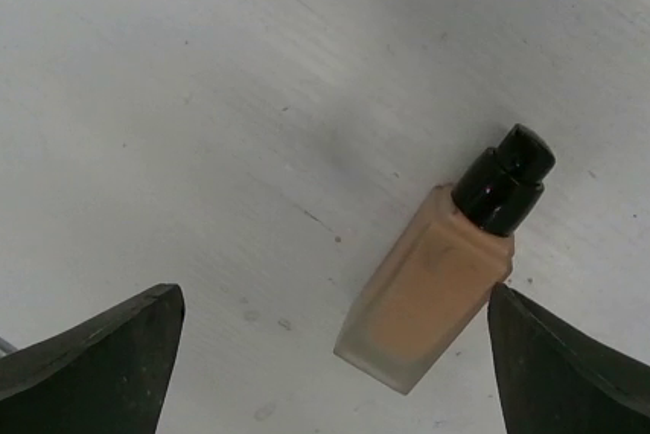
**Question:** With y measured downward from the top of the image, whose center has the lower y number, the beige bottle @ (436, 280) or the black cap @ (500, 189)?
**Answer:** the black cap

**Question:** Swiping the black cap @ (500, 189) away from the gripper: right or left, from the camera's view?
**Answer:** right

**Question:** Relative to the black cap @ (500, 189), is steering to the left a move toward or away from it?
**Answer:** away from

